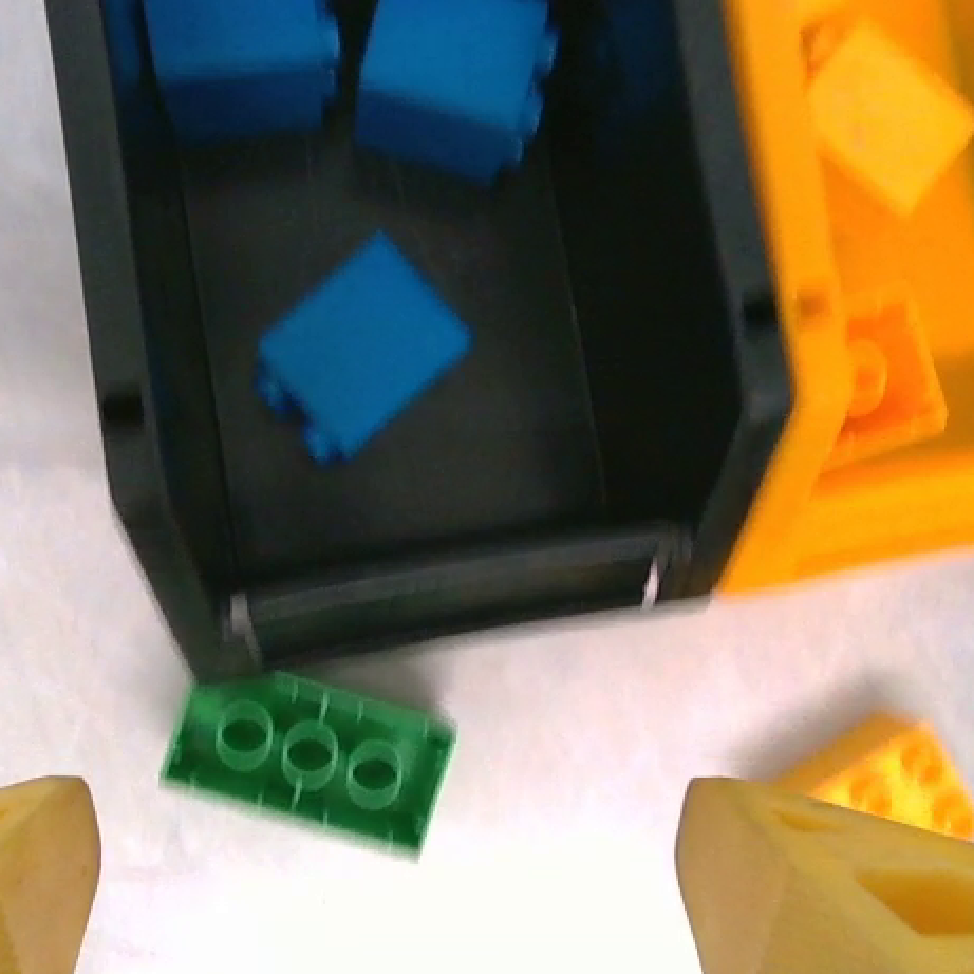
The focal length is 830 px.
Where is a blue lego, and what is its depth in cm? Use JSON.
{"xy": [372, 339], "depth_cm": 18.5}
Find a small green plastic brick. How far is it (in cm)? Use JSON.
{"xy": [288, 744], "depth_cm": 19.6}
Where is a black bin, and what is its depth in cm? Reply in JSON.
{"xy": [577, 474], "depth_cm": 22.0}
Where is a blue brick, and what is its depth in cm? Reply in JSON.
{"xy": [246, 68], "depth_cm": 18.8}
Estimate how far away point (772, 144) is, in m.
0.147
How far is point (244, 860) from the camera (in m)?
0.214
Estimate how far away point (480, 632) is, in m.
0.189
